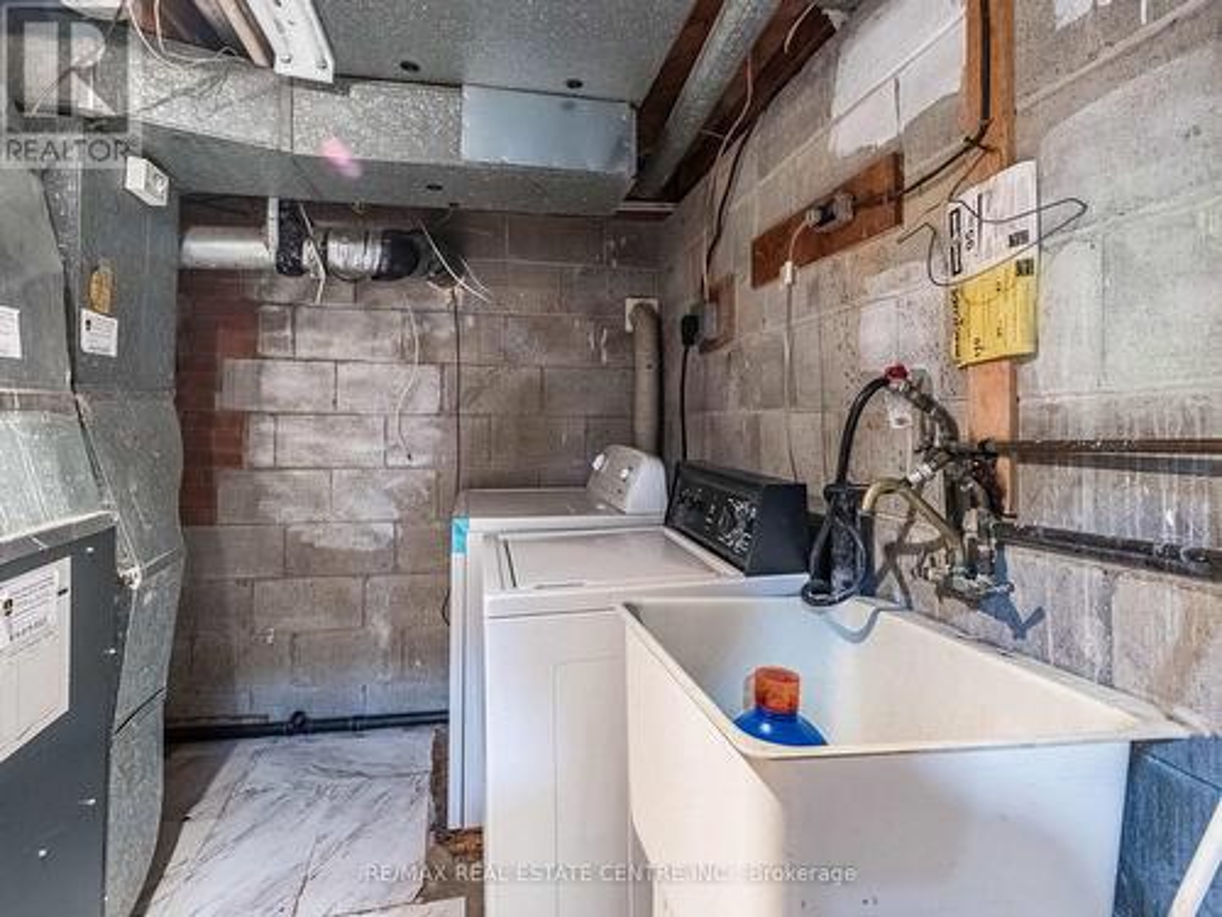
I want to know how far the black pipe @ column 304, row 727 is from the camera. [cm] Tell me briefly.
Maybe 245 cm.
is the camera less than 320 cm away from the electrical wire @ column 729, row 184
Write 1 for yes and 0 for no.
1
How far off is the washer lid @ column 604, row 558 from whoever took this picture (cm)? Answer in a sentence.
It's 149 cm away.
